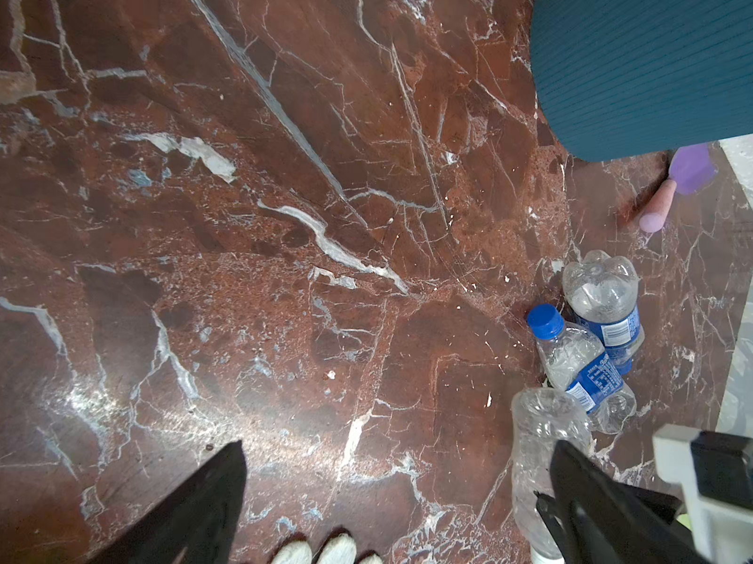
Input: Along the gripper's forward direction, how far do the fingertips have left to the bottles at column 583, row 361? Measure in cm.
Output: 19.2cm
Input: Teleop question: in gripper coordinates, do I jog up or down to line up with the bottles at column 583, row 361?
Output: down
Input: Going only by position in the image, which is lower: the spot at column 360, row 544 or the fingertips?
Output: the spot at column 360, row 544
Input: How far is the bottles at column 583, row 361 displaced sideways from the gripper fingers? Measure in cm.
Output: 19.4cm to the right
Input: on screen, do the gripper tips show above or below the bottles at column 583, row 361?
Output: below
